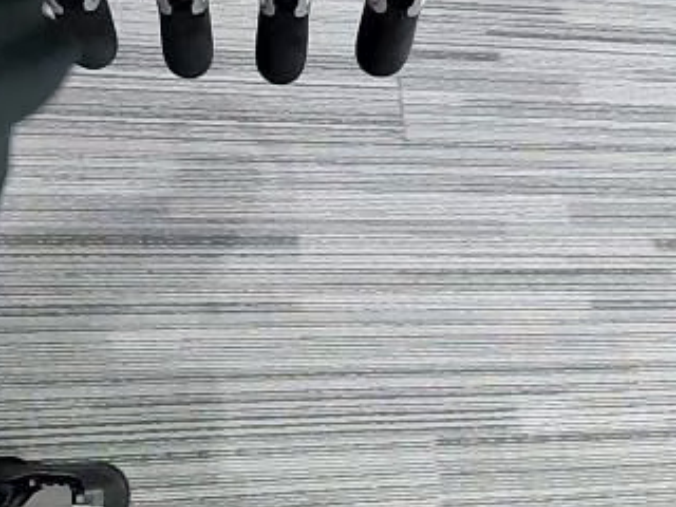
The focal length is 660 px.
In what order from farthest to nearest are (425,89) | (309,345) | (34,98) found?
(425,89) > (309,345) > (34,98)

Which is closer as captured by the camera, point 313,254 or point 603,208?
point 313,254

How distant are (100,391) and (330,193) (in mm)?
298

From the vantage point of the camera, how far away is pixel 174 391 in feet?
1.99

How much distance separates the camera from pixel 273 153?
2.248 feet

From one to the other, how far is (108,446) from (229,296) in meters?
0.17

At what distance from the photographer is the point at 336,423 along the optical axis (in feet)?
2.11

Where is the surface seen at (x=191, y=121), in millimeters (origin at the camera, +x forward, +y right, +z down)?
(668, -153, -137)

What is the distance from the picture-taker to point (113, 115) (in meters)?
0.65

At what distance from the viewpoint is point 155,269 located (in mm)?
626

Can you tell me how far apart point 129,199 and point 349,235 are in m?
0.23

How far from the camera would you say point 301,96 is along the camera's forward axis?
70.8cm

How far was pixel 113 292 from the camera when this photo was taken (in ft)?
2.00

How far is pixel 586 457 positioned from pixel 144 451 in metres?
0.42

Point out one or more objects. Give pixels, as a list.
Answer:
- striped floor (615, 298)

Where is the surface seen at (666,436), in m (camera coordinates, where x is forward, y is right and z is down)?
(0.737, 0.321, 0.179)

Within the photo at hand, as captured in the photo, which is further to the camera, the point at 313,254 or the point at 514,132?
the point at 514,132

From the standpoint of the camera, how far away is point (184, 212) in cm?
64.5
